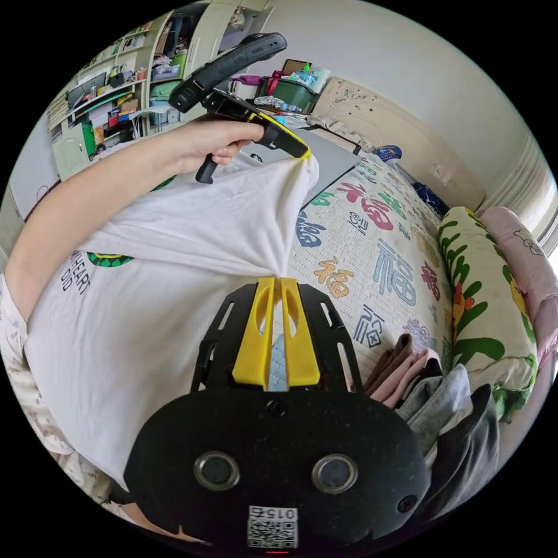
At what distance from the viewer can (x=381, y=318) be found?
0.931ft

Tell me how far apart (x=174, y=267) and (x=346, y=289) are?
0.943ft

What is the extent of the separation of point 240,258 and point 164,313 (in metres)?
0.130

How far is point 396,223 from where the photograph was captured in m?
0.507

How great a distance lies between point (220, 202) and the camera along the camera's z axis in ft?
0.875

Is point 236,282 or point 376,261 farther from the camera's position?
point 376,261

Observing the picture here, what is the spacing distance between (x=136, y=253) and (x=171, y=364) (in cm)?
17.6

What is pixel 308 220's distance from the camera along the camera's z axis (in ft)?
1.131

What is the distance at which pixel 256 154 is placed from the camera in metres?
0.439

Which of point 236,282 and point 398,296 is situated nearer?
point 236,282

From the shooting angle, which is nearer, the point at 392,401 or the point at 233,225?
the point at 392,401

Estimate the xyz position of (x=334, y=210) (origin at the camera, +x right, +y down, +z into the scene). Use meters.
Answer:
(0.144, -0.192, 0.394)

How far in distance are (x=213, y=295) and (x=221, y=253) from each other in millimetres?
65

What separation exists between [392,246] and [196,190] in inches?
20.54

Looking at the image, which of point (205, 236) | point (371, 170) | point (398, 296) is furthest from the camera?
point (371, 170)

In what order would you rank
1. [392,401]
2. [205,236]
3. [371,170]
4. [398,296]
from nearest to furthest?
[392,401], [205,236], [398,296], [371,170]

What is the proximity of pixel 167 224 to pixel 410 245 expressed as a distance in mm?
702

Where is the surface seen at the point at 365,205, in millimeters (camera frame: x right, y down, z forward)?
(284, -259, 467)

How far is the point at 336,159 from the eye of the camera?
2.142 feet

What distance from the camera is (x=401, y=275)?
36.7 cm

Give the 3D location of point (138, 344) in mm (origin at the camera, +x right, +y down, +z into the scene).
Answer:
(-179, 76, 156)

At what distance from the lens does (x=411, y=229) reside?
55.3 centimetres

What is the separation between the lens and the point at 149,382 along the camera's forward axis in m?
0.142
